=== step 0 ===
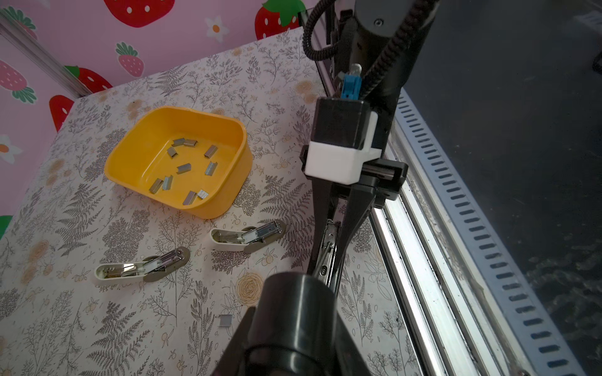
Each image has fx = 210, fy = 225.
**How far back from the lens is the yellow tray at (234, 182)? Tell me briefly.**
I'd estimate 0.331 metres.

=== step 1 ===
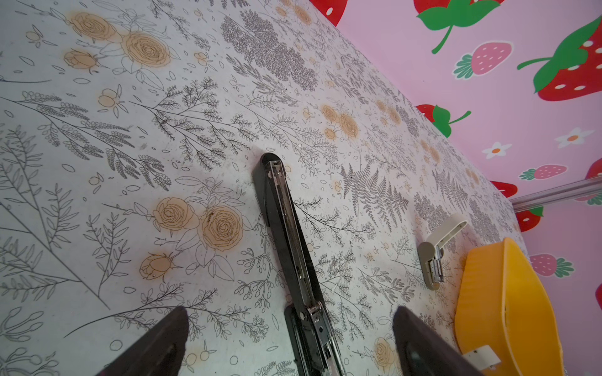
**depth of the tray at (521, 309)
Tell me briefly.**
Roughly 0.412 metres.

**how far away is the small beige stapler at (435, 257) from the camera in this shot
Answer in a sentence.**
The camera is 0.322 metres from the small beige stapler at (435, 257).

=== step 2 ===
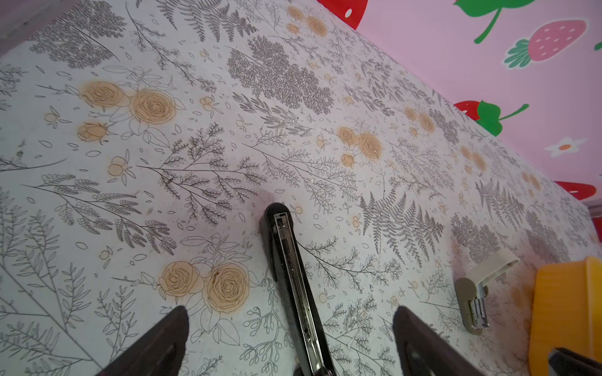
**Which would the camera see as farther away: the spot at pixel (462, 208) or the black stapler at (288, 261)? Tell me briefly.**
The spot at pixel (462, 208).

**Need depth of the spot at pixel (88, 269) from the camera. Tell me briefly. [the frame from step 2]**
The depth is 0.158 metres.

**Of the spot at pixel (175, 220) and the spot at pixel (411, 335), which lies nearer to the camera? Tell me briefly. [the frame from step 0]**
The spot at pixel (411, 335), it seems.

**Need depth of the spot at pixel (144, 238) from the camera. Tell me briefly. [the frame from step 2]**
Roughly 0.177 metres.

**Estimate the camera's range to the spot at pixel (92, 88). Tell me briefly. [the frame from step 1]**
It's roughly 0.175 metres from the lens.

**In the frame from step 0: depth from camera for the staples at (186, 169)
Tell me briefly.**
Its depth is about 0.403 metres.

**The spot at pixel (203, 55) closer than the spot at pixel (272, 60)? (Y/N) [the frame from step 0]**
N

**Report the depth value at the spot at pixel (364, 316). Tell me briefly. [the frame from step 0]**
I'd estimate 0.250 metres.

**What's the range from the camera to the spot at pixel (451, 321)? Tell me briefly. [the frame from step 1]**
0.326 metres, roughly.

